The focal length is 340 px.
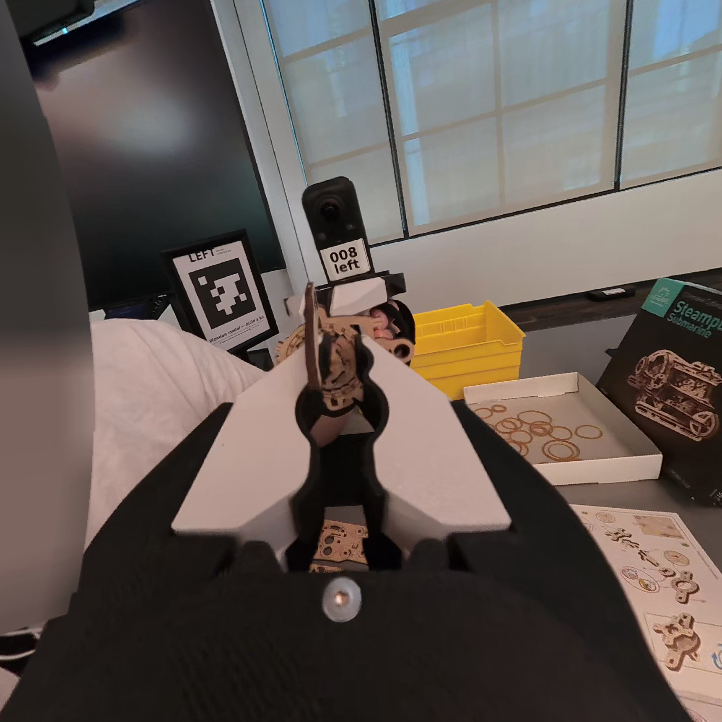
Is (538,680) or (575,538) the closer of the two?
(538,680)

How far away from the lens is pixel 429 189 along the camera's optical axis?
2709 millimetres

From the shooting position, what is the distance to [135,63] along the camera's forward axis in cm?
120.0

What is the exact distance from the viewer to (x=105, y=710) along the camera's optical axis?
0.04 meters

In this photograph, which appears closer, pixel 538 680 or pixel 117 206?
pixel 538 680

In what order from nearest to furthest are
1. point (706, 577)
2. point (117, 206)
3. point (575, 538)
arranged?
1. point (575, 538)
2. point (706, 577)
3. point (117, 206)

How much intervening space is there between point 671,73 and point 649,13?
1.260 feet

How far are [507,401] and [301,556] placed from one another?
37.8cm

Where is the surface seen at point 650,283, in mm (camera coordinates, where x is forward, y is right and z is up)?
(2773, 2269, 613)

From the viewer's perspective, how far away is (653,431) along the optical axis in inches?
15.10

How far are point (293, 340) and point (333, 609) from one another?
0.12 meters

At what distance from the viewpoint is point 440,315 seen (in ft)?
2.34

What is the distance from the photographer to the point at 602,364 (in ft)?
1.92

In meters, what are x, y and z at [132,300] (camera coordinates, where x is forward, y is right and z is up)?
(1.572, -1.098, 0.290)

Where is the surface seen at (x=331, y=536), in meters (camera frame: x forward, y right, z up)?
(0.385, -0.035, -0.201)

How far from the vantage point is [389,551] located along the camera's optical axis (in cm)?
35.0

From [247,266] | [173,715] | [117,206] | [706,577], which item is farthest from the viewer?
[117,206]

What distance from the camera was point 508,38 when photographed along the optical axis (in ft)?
7.60

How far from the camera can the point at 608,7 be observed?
87.51 inches

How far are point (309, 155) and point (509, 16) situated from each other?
156.4 cm

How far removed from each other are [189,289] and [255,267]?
0.21m

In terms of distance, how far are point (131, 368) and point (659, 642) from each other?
0.50 metres

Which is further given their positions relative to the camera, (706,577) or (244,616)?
(706,577)
